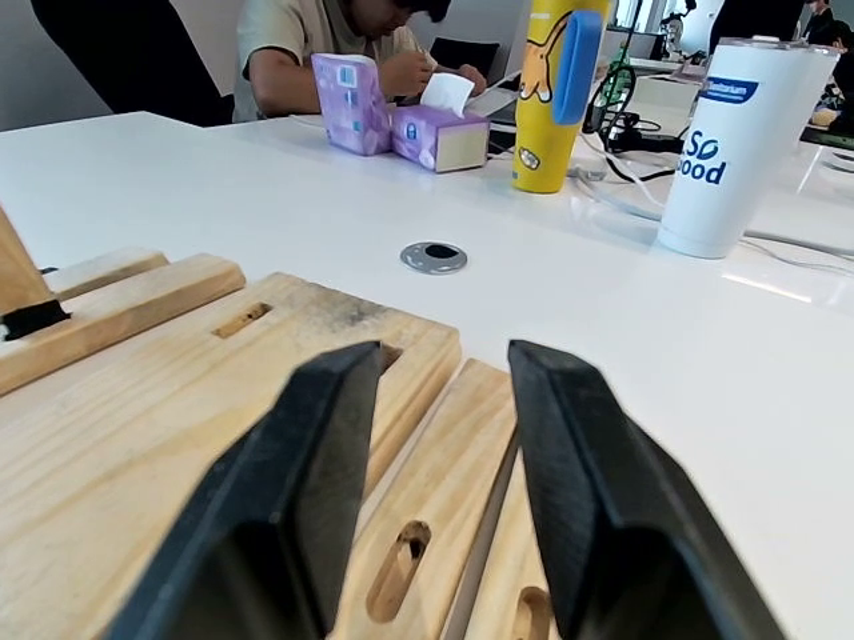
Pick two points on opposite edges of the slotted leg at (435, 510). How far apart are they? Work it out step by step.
True span ≈ 3.5 cm
Opposite edges: (385, 493), (477, 525)
Span in pixels = √((477 - 385)² + (525 - 493)²) = 97 px
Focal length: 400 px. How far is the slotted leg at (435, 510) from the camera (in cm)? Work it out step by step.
Distance = focal length · true span / span in pixels = 400 · 3.5 / 97 = 14.4 cm
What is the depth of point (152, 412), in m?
0.17
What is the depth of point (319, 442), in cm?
6.2
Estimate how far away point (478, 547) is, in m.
0.14
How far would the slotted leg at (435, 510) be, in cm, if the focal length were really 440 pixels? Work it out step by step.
Distance = focal length · true span / span in pixels = 440 · 3.5 / 97 = 15.9 cm
